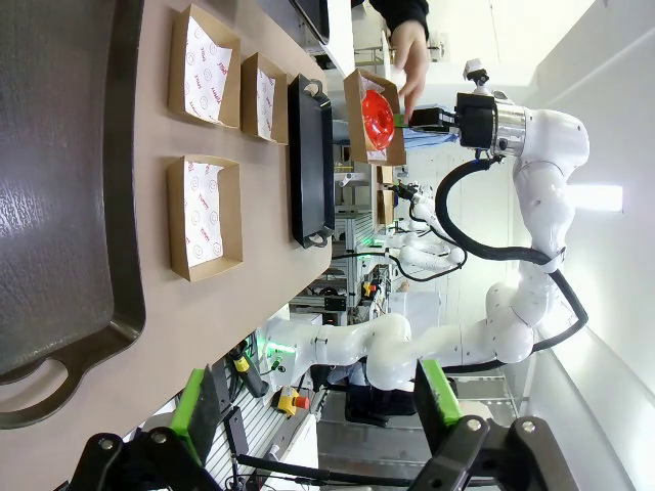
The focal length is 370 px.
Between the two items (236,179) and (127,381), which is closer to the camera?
(127,381)

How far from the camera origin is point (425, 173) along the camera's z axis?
4.723m

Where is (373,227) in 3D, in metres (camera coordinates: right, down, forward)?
(0.325, -0.163, 2.615)

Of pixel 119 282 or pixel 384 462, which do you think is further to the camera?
pixel 384 462

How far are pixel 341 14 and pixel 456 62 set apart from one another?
3.540 metres

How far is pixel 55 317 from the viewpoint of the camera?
244mm

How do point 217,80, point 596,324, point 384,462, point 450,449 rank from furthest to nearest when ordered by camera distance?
point 384,462, point 596,324, point 217,80, point 450,449

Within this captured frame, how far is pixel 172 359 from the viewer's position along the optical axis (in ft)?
1.324

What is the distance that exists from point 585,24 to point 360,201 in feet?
9.062

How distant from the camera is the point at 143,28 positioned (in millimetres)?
322

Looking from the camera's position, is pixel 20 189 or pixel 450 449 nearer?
pixel 450 449

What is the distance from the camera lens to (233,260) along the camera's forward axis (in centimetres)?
51.4

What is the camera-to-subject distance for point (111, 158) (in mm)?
296

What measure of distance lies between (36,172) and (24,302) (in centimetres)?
10.1

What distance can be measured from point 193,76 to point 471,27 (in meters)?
4.819

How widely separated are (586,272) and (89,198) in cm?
357.1

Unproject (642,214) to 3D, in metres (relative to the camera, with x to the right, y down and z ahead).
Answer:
(2.223, -0.257, 1.927)

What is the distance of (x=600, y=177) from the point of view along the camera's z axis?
2.518 meters

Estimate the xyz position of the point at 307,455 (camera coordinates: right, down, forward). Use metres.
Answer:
(-0.071, 0.743, 1.202)

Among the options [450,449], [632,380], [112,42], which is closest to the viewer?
[450,449]

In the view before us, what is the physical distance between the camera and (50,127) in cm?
22.9

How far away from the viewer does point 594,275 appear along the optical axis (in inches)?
103.85

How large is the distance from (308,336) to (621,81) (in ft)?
9.722
